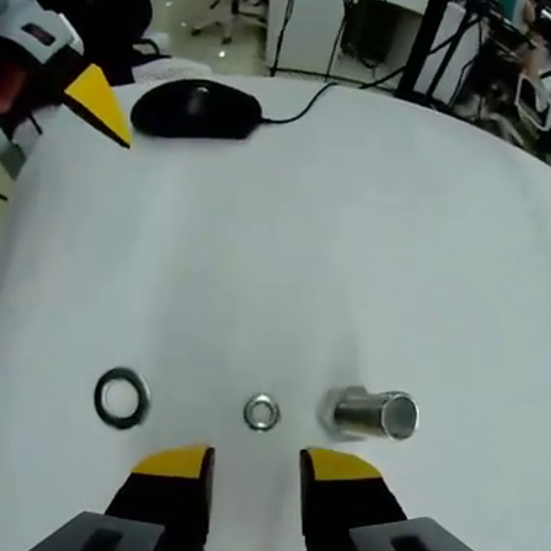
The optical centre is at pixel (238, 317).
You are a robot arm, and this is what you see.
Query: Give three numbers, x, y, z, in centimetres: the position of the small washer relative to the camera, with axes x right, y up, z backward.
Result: (0.9, -5.3, -16.2)
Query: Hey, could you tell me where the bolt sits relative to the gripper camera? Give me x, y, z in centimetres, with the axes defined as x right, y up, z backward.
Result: (4.9, -3.7, -10.6)
